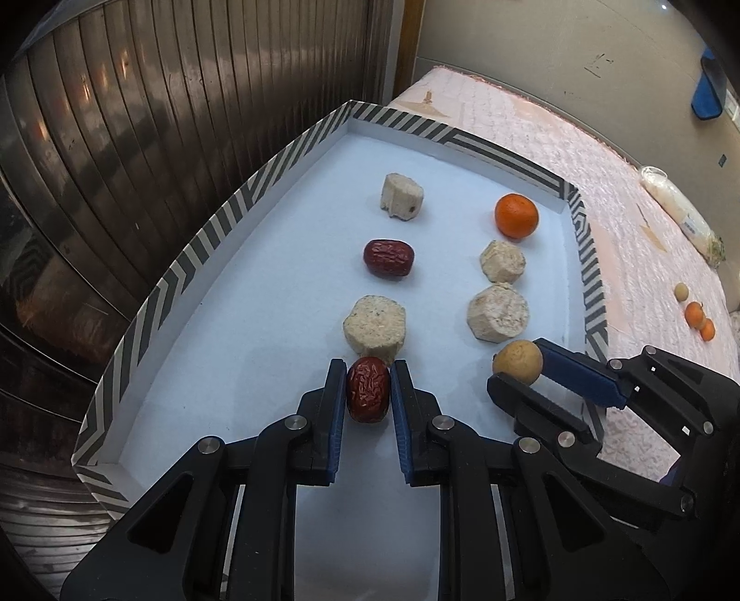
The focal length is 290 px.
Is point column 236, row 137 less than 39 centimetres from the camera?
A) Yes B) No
A
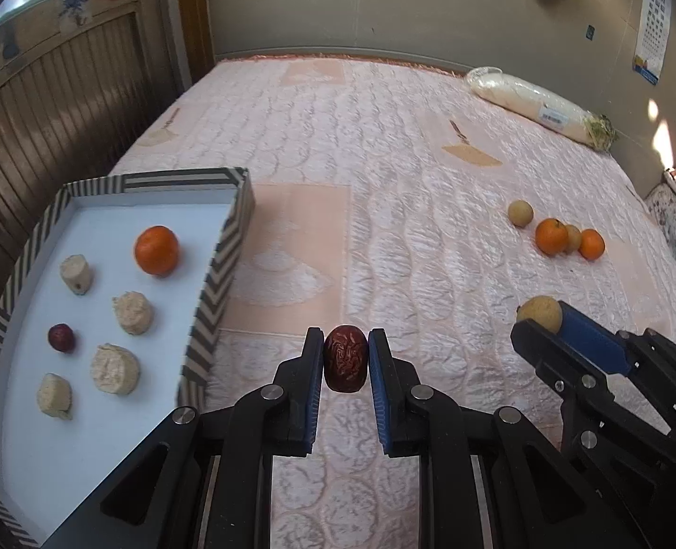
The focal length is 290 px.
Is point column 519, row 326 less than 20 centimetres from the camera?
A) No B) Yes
B
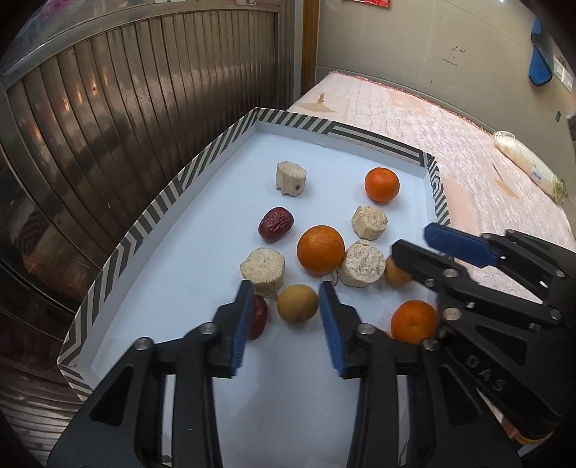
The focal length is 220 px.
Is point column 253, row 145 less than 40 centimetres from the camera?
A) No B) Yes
B
